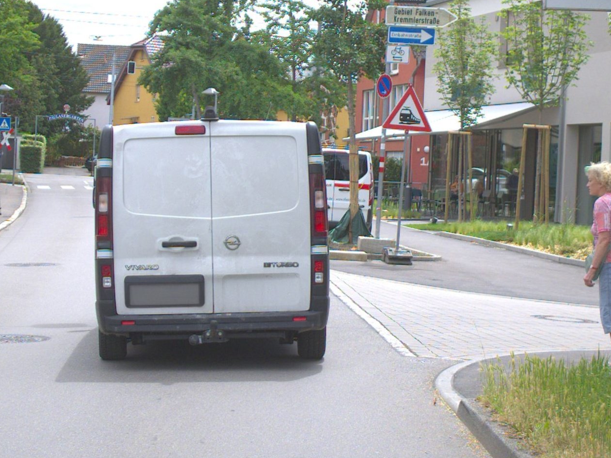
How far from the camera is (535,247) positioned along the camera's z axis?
1280 inches

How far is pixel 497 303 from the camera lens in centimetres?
2179

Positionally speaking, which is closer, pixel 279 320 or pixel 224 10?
pixel 279 320

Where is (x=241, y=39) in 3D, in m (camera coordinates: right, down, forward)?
(-2.97, -8.75, 77.35)

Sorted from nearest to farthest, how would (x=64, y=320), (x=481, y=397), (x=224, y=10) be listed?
(x=481, y=397) → (x=64, y=320) → (x=224, y=10)

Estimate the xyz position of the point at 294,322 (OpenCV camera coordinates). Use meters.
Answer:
(-0.08, 0.70, 12.49)

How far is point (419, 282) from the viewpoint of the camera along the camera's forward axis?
81.0ft

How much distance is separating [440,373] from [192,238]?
230cm

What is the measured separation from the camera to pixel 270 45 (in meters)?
76.2

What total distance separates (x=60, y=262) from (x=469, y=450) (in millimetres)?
17711

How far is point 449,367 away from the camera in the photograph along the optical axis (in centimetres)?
1368

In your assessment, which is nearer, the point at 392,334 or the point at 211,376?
the point at 211,376

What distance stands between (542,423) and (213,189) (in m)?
4.15

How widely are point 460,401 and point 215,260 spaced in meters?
2.35

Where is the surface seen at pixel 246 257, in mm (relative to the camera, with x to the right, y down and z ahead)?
(-444, 216, 12478)

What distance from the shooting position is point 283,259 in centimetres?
1255

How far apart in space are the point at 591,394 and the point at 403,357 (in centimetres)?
499

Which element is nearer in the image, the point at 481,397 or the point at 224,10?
the point at 481,397

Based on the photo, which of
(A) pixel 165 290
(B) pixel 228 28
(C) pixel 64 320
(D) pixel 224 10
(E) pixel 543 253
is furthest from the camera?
(D) pixel 224 10

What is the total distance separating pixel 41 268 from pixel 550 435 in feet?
57.5

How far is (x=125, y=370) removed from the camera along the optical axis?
43.4 ft

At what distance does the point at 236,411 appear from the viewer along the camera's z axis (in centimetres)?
1101

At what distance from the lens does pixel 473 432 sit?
10.1 metres
